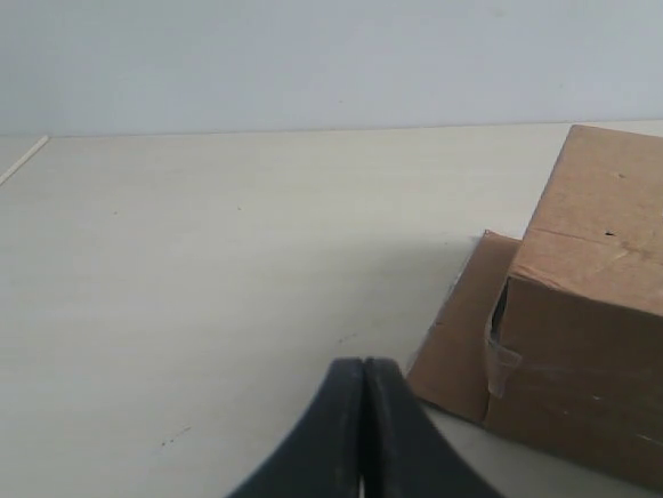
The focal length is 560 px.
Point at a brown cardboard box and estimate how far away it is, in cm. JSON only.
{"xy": [607, 356], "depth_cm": 26.4}
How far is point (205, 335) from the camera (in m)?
0.391
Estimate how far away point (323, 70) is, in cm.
62.4
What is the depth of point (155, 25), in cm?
59.1
